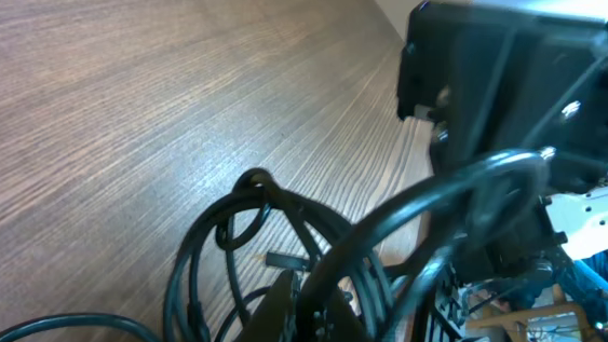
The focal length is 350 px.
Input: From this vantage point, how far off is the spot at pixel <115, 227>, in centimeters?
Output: Its depth is about 23.4 cm.
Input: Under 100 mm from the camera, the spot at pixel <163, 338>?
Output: No.
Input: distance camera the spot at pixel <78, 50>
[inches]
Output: Roughly 10.5 in.
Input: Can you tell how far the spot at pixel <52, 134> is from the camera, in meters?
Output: Maybe 0.230 m.
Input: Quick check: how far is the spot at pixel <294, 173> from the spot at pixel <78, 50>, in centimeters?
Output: It comes to 21.8 cm.
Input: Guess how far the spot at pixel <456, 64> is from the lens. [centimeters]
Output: It's about 12.7 cm away.
